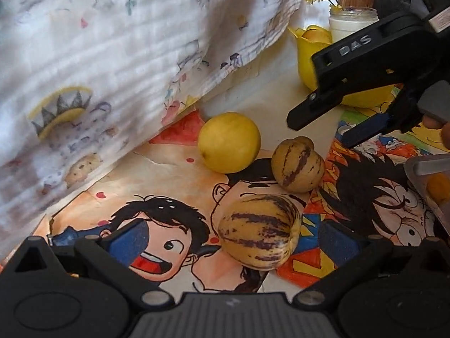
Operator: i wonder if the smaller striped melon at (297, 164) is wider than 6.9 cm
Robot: nope
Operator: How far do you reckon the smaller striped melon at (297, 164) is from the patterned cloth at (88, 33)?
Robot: roughly 17.7 cm
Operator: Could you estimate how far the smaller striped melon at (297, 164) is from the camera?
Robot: roughly 21.4 cm
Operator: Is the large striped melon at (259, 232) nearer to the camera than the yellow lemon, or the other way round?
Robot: the large striped melon
